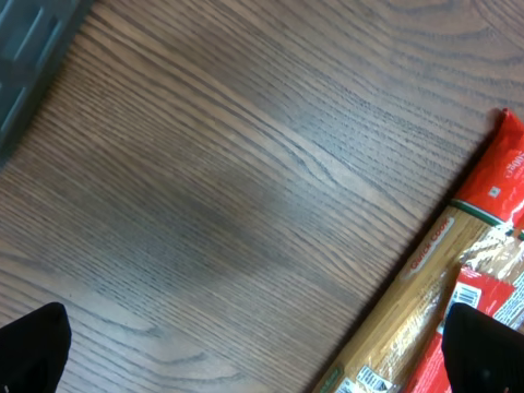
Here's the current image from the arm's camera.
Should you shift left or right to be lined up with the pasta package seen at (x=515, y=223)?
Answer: Right
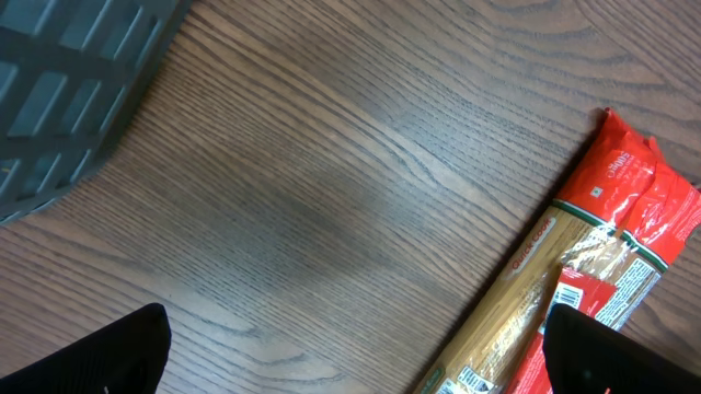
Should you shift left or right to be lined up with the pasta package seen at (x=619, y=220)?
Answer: Right
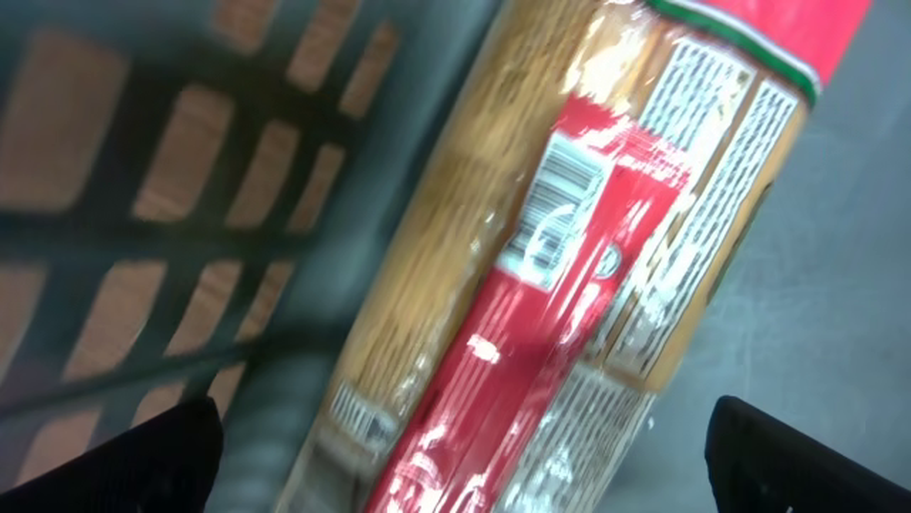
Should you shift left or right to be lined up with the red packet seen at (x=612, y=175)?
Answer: Right
